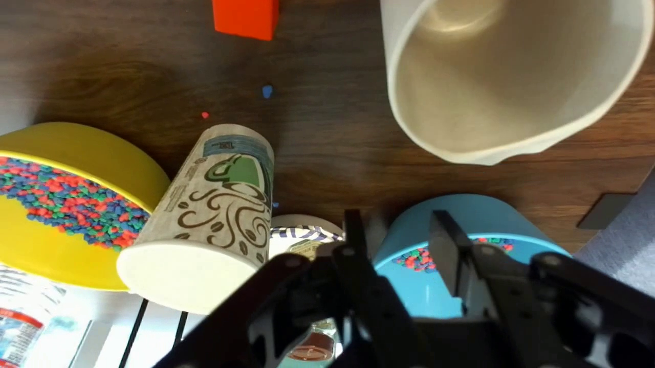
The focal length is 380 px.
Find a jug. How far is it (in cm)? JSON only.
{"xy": [480, 76], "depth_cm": 17.9}
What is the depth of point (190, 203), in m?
0.207
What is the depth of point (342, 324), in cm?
11.5
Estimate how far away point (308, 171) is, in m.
0.307
